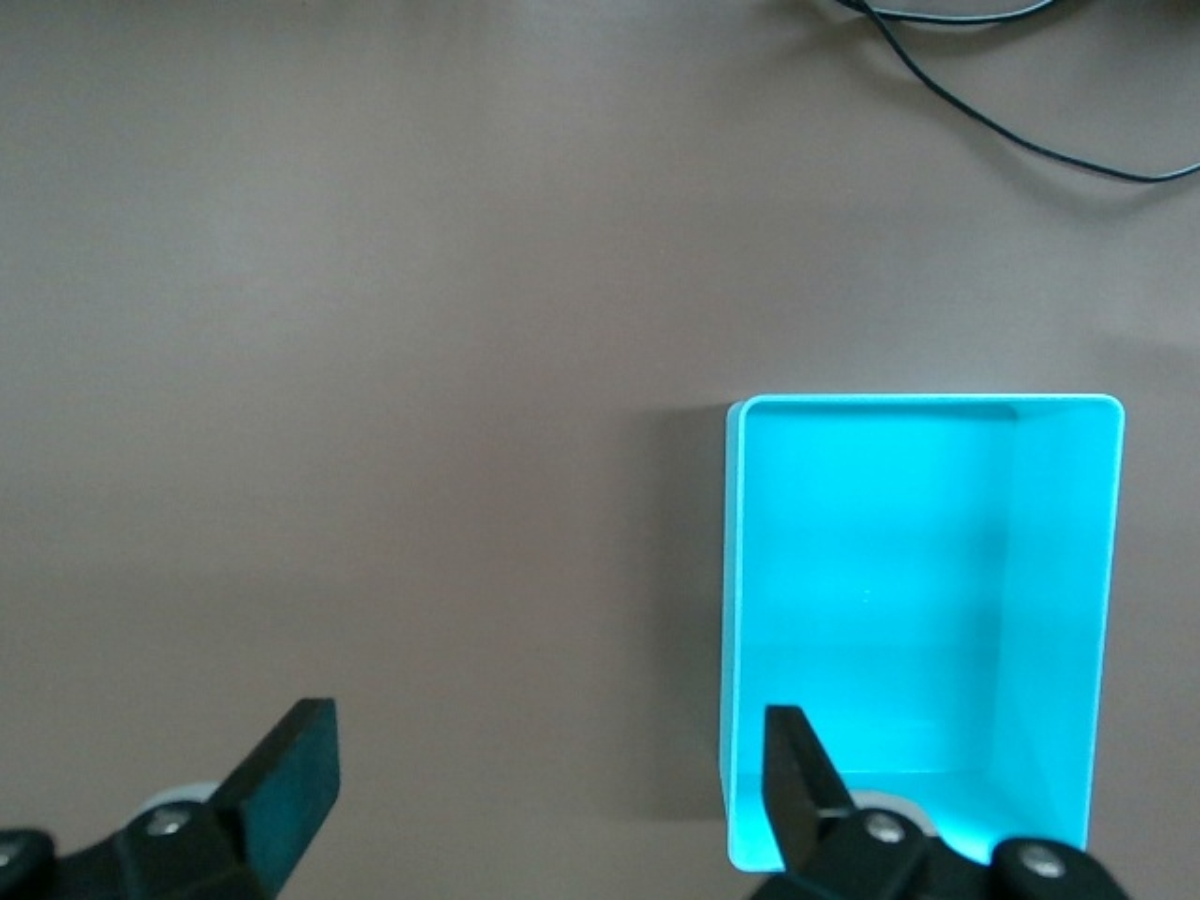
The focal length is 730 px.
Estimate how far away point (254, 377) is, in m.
0.54
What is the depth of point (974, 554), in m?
0.56
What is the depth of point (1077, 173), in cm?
52.5
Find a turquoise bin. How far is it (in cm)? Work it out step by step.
Position in the image: (919, 542)
Edge pixels: (917, 802), (925, 396)
Size in pixels = √((925 − 917)² + (802 − 396)²) = 406 px
Physical size ≈ 31.4 cm
Distance = focal length × physical size ÷ size in pixels = 730 × 31.4 ÷ 406 = 56.5 cm
